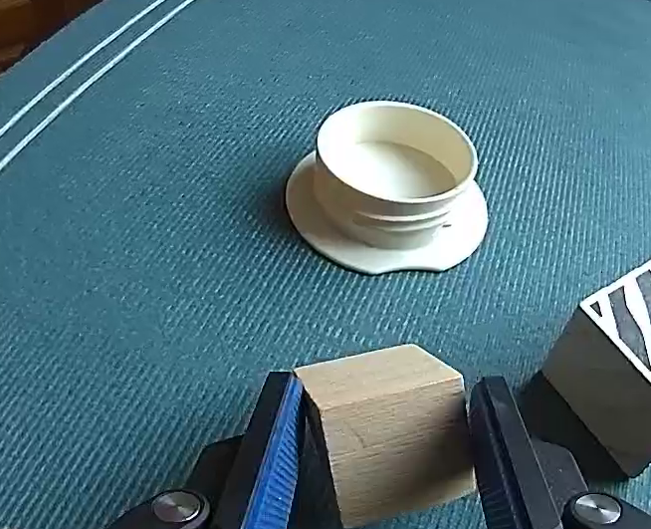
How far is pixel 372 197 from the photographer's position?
0.17 meters

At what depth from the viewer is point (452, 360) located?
0.523 ft

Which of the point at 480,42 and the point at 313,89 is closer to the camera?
the point at 313,89

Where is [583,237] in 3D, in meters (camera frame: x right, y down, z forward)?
(0.088, -0.009, 0.195)

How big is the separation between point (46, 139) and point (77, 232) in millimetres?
52

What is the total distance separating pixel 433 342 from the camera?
16.3 cm

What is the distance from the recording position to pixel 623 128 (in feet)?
0.80

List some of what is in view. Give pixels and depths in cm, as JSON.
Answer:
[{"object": "green table", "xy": [3, 313], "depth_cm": 15.7}, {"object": "white cup", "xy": [393, 175], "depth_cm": 18.4}, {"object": "pale wooden block", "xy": [386, 432], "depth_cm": 11.2}]

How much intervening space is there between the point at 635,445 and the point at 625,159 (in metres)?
0.14

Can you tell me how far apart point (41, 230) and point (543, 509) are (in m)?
0.16

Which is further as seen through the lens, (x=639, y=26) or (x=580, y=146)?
(x=639, y=26)

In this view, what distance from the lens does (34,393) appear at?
14.2 cm

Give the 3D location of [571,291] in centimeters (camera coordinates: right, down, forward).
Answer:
(7.6, 0.9, 17.8)

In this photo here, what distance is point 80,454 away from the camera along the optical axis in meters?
0.13

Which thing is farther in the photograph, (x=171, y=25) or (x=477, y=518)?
(x=171, y=25)

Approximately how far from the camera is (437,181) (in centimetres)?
18.3

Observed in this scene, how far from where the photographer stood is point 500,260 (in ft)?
0.61

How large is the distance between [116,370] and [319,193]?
0.258 feet
